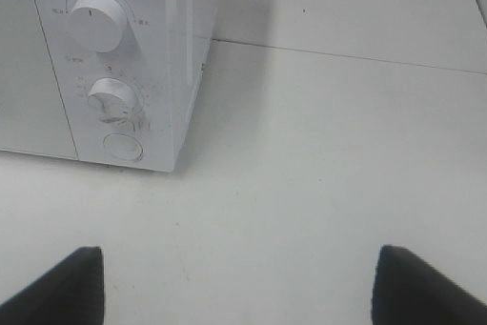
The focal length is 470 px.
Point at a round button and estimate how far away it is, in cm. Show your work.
Pixel: (123, 147)
Edges: (103, 140), (141, 153)
Span in pixels = √((141 - 103)² + (153 - 140)²) = 40 px
Real span ≈ 3.5 cm
Distance from the camera = focal length × real span / span in pixels = 470 × 3.5 / 40 = 41.1 cm
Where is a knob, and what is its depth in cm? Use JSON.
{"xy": [98, 18], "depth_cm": 31.5}
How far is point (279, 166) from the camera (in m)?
0.497
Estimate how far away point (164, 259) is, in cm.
41.6
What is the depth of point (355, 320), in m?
0.394
